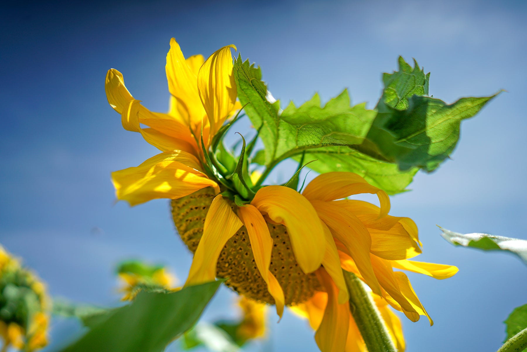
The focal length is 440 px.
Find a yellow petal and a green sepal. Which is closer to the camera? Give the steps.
Yellow petal: at (262, 251), depth ≈ 24.4 cm
Green sepal: at (239, 175), depth ≈ 27.6 cm
Depths: 24.4 < 27.6
Closer: yellow petal
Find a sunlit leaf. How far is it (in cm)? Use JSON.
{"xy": [257, 104], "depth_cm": 29.2}
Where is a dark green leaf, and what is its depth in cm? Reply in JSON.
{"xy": [420, 130], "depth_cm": 22.7}
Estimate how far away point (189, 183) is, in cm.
26.6
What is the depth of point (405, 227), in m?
0.26
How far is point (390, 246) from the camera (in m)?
0.26
